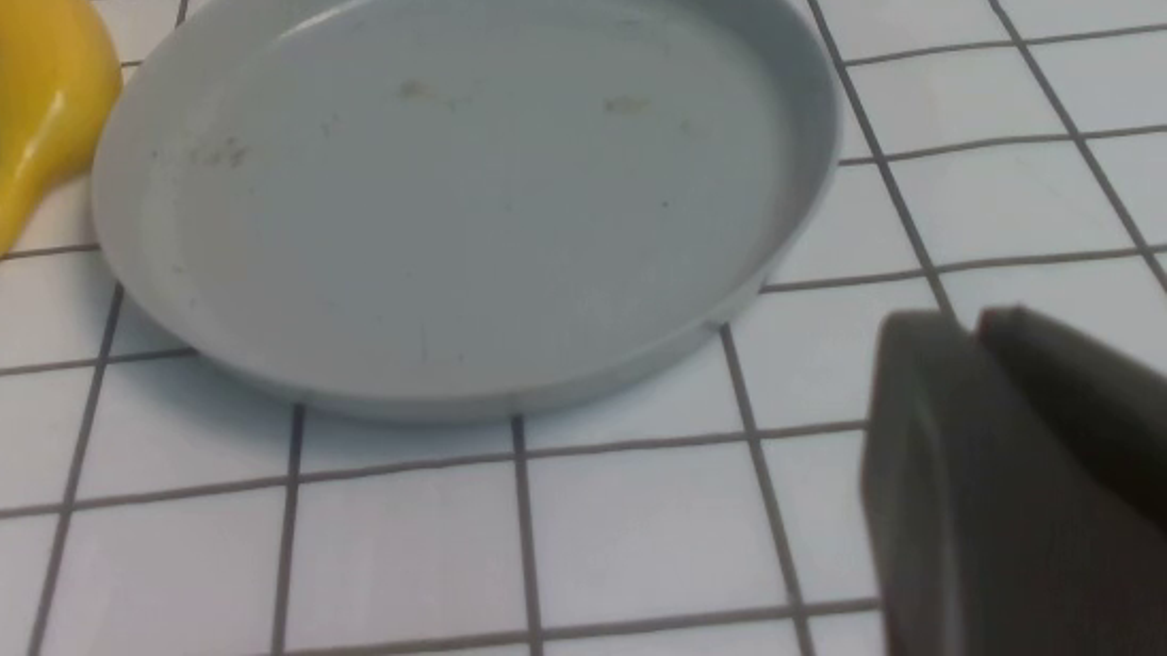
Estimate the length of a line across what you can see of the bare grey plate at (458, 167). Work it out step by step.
Real span ~ 18.4 cm
Edge pixels: (97, 219), (837, 114)
Apparent span = sqrt((837 - 97)**2 + (219 - 114)**2) = 747 px
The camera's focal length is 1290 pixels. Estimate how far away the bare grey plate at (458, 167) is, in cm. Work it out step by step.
Depth = focal length * real span / apparent span = 1290 * 18.4 / 747 = 31.8 cm
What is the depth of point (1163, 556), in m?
0.076
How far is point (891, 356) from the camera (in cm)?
11.5
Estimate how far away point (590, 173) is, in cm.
33.1
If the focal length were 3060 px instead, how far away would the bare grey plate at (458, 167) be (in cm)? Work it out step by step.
Depth = focal length * real span / apparent span = 3060 * 18.4 / 747 = 75.4 cm
